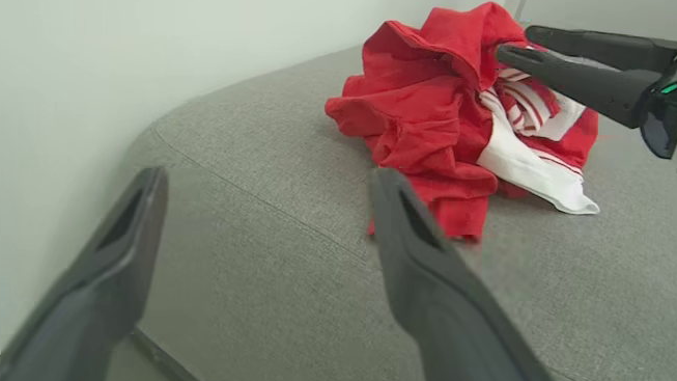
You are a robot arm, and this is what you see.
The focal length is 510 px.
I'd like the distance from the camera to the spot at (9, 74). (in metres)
0.398
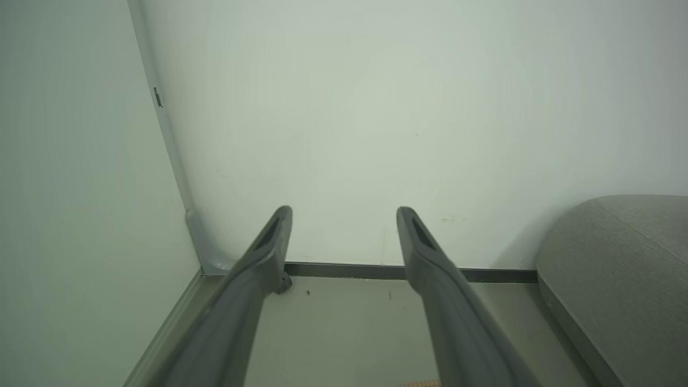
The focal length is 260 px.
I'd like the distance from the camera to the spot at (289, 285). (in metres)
0.714
